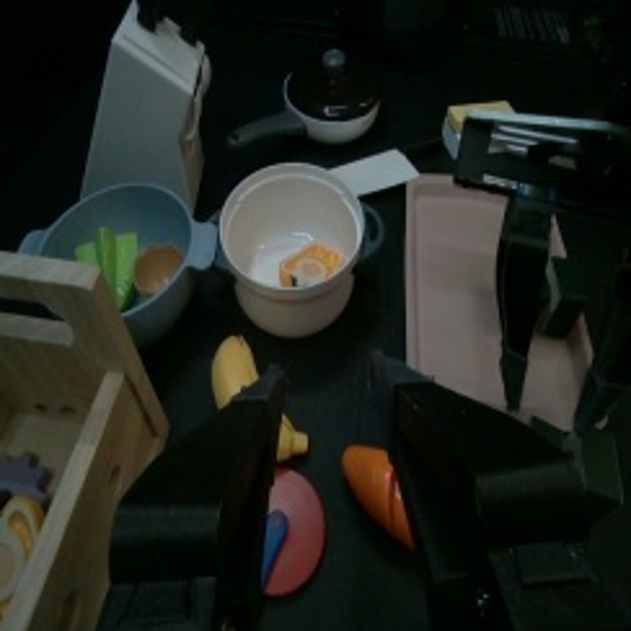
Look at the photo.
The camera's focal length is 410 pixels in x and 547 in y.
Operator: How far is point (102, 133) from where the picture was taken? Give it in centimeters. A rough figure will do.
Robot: 36 cm.
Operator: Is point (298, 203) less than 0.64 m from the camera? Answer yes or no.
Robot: Yes.
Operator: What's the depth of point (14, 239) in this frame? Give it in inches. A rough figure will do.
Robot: 16 in.
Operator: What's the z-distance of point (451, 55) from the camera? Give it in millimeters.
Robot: 583 mm.
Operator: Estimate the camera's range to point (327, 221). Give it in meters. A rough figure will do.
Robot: 0.37 m.
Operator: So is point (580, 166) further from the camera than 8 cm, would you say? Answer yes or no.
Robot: Yes.
